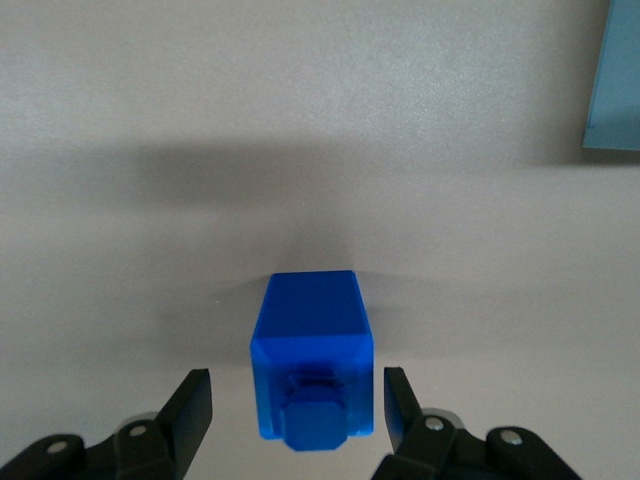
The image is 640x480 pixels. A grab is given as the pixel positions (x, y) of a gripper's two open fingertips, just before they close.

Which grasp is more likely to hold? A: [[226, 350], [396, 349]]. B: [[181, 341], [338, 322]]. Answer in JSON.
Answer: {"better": "A", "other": "finger_hits_object"}

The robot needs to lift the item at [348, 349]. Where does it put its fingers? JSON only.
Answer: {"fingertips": [[232, 365], [392, 359]]}

